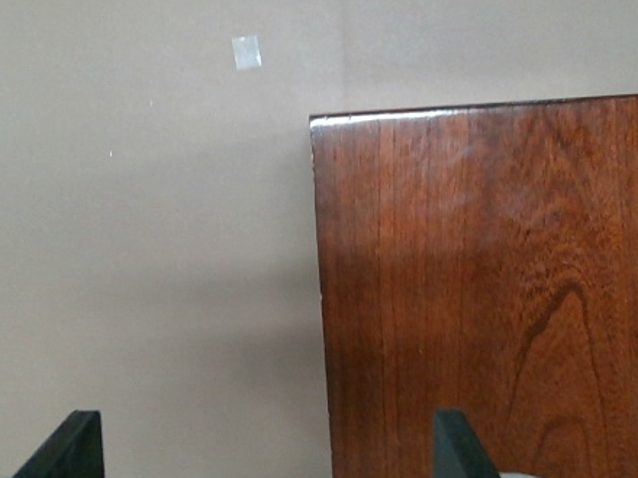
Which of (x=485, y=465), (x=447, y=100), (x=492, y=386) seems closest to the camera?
(x=485, y=465)

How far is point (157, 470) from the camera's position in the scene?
60.1 cm

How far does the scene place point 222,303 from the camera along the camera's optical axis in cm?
57.3

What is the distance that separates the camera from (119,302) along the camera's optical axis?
0.57m

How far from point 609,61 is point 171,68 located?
0.42 meters

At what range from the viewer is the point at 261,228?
0.56m

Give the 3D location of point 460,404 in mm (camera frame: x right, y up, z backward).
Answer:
(91, -107, -369)

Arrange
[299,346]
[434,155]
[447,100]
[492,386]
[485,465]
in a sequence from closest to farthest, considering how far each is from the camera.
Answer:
[485,465]
[434,155]
[492,386]
[447,100]
[299,346]

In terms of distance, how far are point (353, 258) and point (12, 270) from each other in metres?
0.40

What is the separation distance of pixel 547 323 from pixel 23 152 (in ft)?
1.63

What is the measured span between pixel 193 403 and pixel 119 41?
14.71 inches

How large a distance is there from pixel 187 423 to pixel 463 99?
0.43 m

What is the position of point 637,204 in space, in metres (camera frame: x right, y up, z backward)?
(0.196, 0.021, -0.349)

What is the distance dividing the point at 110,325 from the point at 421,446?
350 mm

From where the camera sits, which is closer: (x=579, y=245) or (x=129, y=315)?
(x=579, y=245)

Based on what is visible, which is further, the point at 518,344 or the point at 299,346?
the point at 299,346

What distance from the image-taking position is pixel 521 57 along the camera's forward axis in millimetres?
537

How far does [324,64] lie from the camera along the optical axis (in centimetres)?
53.6

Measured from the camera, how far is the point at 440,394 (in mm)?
368

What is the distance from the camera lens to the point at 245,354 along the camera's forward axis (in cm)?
58.1

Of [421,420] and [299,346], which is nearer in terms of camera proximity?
[421,420]

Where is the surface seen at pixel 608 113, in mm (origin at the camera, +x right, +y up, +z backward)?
(175, 76, -340)

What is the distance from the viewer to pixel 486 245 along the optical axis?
0.35m
